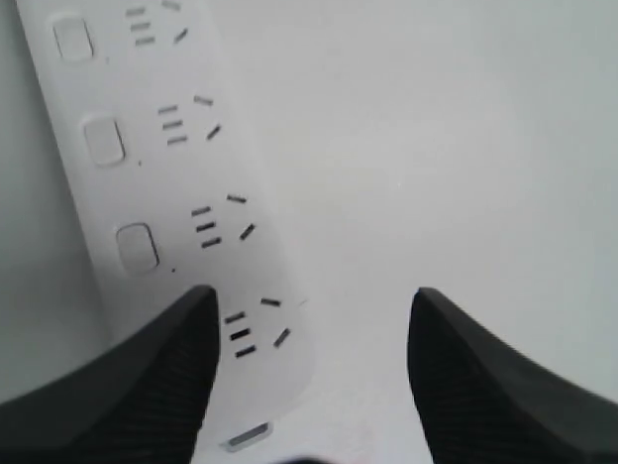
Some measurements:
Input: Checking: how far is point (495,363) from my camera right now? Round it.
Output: approx. 8 cm
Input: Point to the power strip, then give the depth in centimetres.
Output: (192,172), 19 cm
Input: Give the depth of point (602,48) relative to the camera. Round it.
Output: approx. 30 cm
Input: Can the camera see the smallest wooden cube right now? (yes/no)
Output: no
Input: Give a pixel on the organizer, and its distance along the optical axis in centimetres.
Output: not visible
